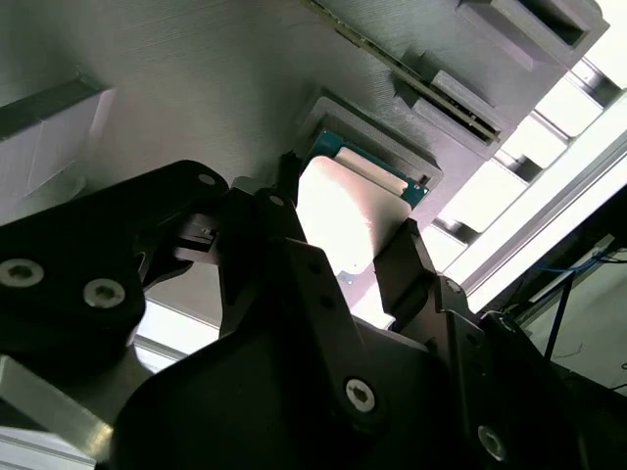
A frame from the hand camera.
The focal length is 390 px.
In the comparison between the surface at (400, 130) and the surface at (510, 258), the closer to the camera is the surface at (400, 130).
As the crow flies, the surface at (400, 130) to the surface at (391, 420) is twelve centimetres.
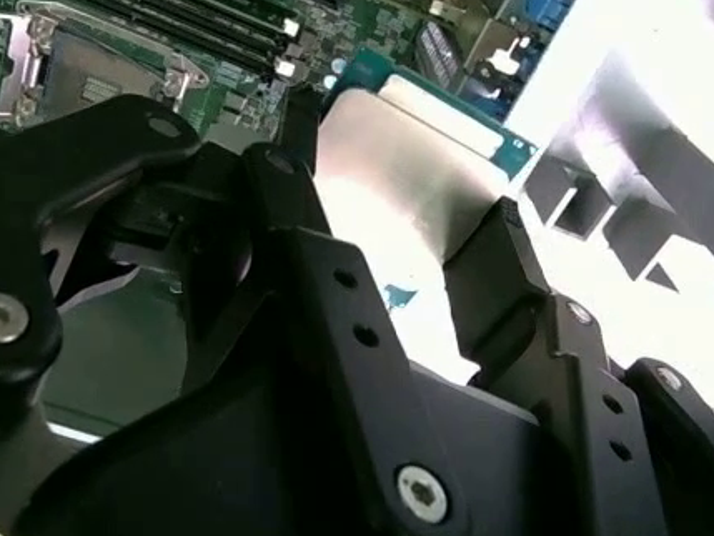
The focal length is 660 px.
In the comparison between the surface at (255, 450) and the surface at (242, 233), the closer to the camera is the surface at (255, 450).
As the crow flies, the surface at (608, 60) to the surface at (491, 242) is twenty-six centimetres.
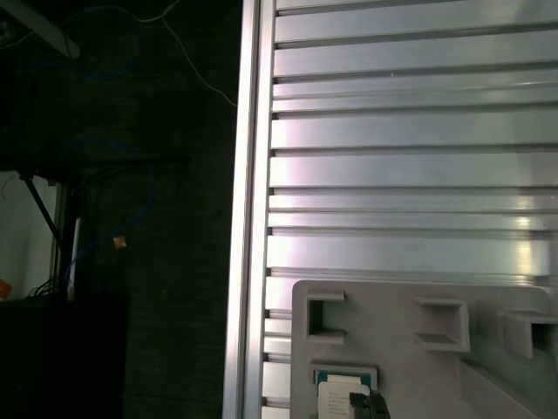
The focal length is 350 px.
As the crow flies, the surface at (217, 151) to the surface at (132, 157) is thirty centimetres.
